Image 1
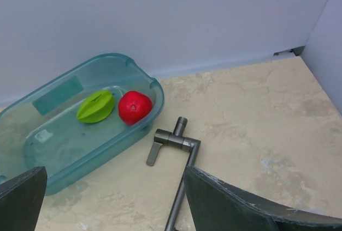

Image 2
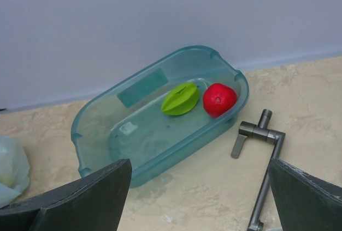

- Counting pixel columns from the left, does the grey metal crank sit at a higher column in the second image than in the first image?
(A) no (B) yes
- B
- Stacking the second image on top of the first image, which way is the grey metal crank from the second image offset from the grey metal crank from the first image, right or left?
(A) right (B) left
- A
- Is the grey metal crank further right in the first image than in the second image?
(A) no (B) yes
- A
